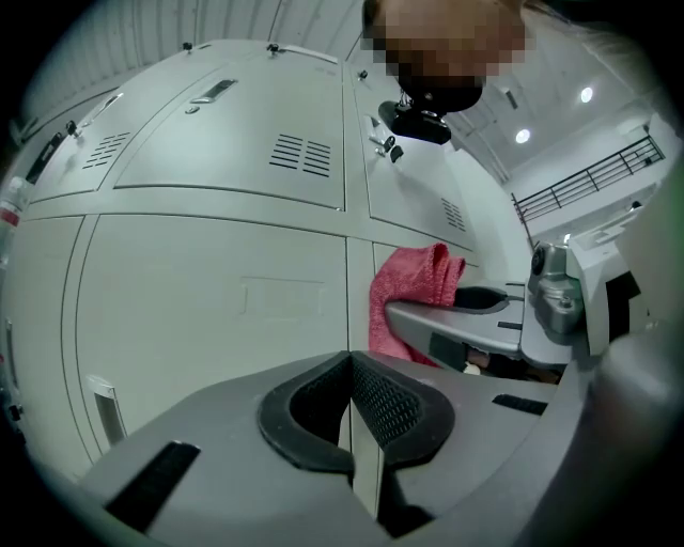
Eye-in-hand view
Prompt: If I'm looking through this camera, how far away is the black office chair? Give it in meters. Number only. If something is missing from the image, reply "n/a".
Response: n/a

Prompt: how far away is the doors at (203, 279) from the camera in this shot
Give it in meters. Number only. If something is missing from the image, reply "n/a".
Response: 0.097

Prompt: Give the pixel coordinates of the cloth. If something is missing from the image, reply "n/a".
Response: (412, 295)

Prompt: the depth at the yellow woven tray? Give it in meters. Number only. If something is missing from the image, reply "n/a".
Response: n/a

